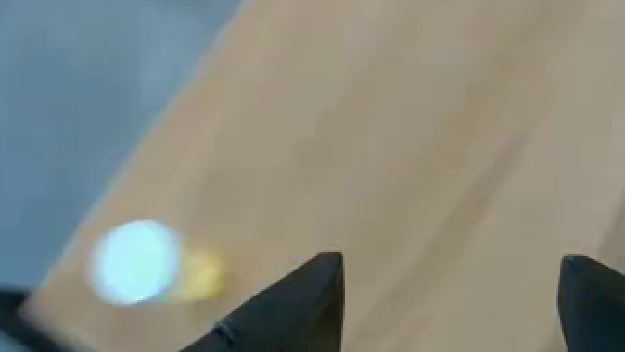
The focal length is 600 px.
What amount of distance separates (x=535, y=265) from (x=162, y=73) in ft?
4.053

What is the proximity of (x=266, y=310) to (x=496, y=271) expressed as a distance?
0.183 metres

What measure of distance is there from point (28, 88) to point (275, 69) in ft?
4.281

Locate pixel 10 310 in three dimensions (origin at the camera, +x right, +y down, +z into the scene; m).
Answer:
(-0.121, 0.055, 0.265)

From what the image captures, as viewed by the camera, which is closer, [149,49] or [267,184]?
[267,184]

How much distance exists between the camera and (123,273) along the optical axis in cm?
20.8

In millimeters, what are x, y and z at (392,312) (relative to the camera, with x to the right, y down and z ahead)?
(34, 56, 247)

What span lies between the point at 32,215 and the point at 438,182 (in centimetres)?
126.4

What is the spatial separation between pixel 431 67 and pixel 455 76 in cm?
1.2

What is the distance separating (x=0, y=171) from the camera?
1.395m

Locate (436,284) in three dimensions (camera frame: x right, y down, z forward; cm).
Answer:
(5.2, 4.5, 24.6)

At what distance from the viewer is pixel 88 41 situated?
1.434 meters

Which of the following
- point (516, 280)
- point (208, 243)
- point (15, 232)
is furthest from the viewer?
point (15, 232)

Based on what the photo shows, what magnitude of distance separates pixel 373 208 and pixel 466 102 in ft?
0.208

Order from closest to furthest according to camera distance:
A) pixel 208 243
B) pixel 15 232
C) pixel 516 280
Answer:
1. pixel 516 280
2. pixel 208 243
3. pixel 15 232

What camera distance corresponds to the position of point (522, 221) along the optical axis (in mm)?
247

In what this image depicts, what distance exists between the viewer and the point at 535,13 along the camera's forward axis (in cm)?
26.8

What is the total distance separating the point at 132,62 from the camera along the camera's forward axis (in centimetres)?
139.7

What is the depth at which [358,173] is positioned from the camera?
26.4cm

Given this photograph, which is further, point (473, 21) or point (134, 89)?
point (134, 89)

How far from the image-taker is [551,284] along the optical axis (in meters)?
0.239

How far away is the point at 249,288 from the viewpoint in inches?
10.26

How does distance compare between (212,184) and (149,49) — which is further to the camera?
(149,49)
